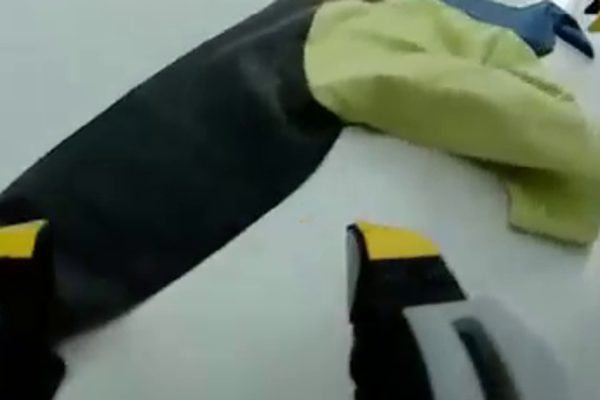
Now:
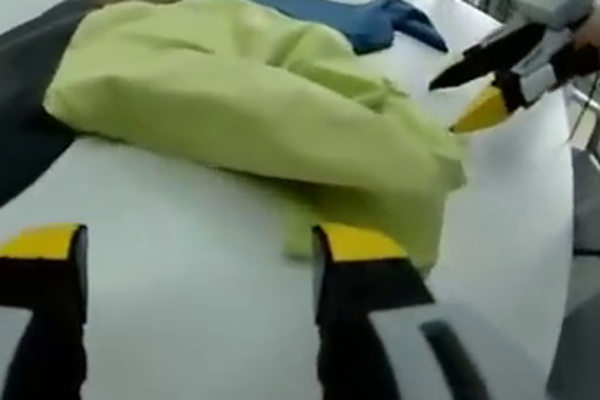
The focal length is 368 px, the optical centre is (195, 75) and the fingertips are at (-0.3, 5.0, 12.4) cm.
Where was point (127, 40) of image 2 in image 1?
[358, 38]
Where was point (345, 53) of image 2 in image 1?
[531, 56]
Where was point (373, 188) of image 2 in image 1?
[574, 174]
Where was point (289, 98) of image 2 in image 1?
[522, 97]
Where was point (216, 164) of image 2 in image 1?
[459, 152]
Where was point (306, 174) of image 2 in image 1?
[535, 160]
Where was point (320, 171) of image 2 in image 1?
[545, 157]
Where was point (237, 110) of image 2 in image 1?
[490, 107]
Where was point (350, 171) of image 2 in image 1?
[563, 157]
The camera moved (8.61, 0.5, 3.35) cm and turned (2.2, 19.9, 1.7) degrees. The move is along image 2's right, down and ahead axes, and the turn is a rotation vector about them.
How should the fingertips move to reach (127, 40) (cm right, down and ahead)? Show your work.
Same point in image 1: (358, 38)
Lens distortion: too large to triangulate
Depth ~ 29.5 cm
Right of the camera = (x - centre x) * depth / focal length = (127 - 195) * 29.5 / 368 = -5.5 cm
Down from the camera = (y - centre y) * depth / focal length = (40 - 75) * 29.5 / 368 = -2.8 cm
From the fingertips = (right, down, depth) - fingertips = (-5.5, -2.8, 29.5) - (-0.3, 5.0, 12.4) = (-5.2, -7.8, 17.1) cm
Between the fingers? no
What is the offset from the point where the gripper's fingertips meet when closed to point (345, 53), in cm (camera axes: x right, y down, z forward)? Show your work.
Same point in image 1: (531, 56)
Lens distortion: too large to triangulate
Depth ~ 28.9 cm
Right of the camera ~ 12.5 cm
Down from the camera ~ -1.9 cm
From the fingertips = (right, down, depth) - fingertips = (12.5, -1.9, 28.9) - (-0.3, 5.0, 12.4) = (12.8, -6.9, 16.5) cm
Between the fingers? no
